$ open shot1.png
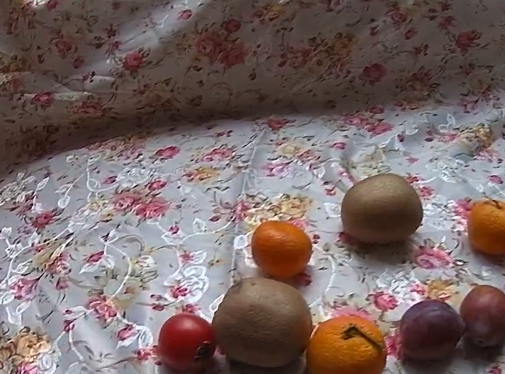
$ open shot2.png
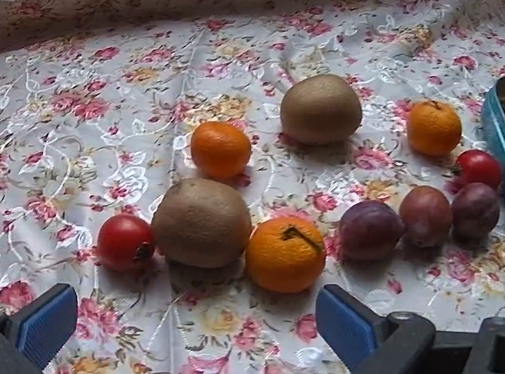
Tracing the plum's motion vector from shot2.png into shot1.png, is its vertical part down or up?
down
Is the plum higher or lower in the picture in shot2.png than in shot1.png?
higher
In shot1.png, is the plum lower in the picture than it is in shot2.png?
yes
